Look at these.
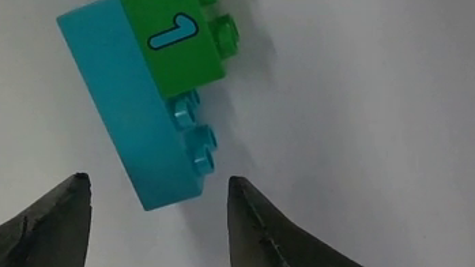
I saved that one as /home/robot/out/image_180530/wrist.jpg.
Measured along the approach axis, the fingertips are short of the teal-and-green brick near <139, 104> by 1.9 cm.
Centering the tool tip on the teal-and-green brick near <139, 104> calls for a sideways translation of 0.5 cm to the left.
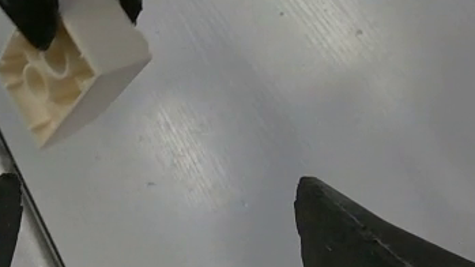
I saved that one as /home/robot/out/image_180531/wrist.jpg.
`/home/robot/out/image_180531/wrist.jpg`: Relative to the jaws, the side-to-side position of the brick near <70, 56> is 2.4 cm to the left.
